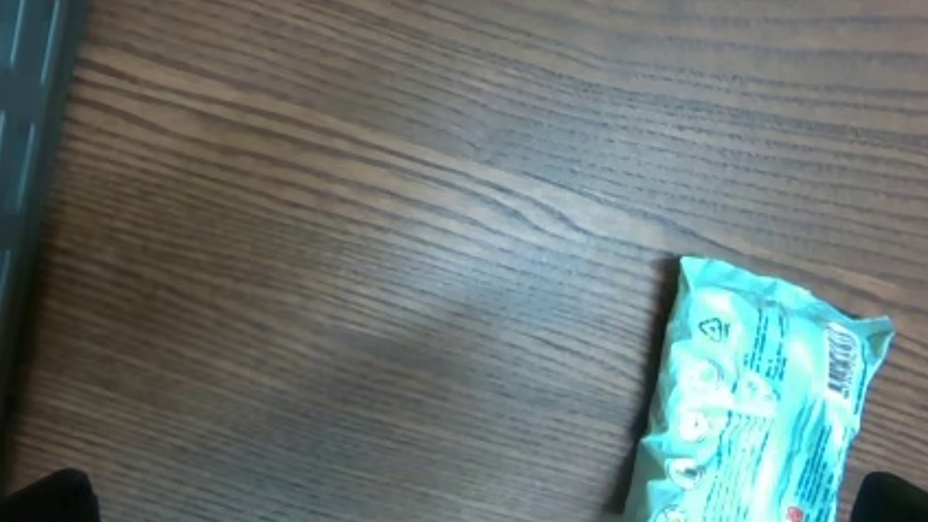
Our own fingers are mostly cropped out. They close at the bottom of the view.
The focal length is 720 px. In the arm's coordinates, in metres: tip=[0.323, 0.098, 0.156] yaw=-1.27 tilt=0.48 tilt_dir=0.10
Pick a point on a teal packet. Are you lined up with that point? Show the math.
Teal packet: at (771, 360)
Where the gripper would land: (412, 357)
Error right in the image ≈ 0.125 m
Error up in the image ≈ 0.002 m
Image right, in the arm's axes = (cos(yaw), sin(yaw)) = (cos(-1.27), sin(-1.27)) = (0.296, -0.955)
Image up, in the arm's axes = (-sin(yaw), cos(yaw)) = (0.955, 0.296)
Move = error right * image right + error up * image up = 0.125 * (0.296, -0.955) + 0.002 * (0.955, 0.296) = (0.039, -0.119) m
Goal = tip + move = (0.323, 0.098) + (0.039, -0.119) = (0.362, -0.021) m
Distance to move = sqrt(0.039^2 + (-0.119)^2) = 0.125 m
Lined up (within 0.02 m)? 0.125 >= 0.02, so no
